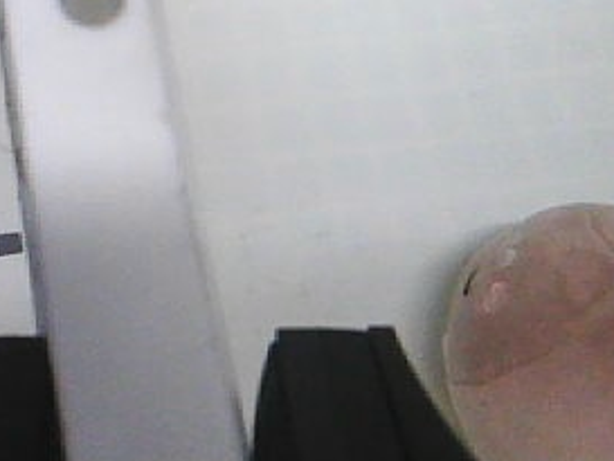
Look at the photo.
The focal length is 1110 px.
Point <450, 414> lies at roughly 29.8cm from the camera.
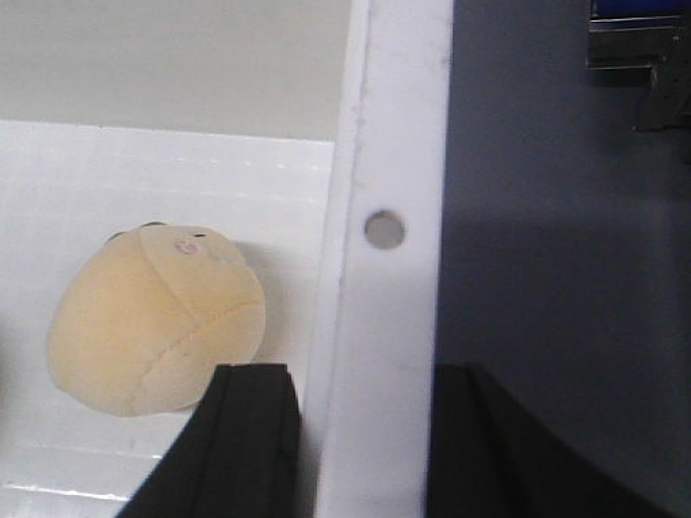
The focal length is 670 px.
Point <686, 259> lies at roughly 114.9cm from the camera.
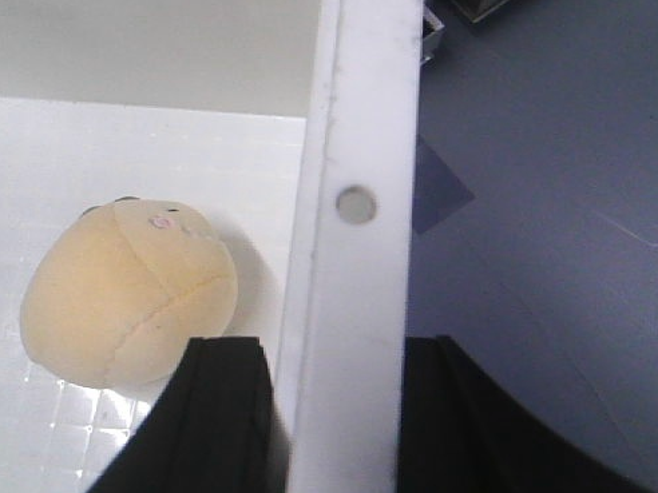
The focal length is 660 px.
Point <46, 294> lies at roughly 26.9cm from the camera.
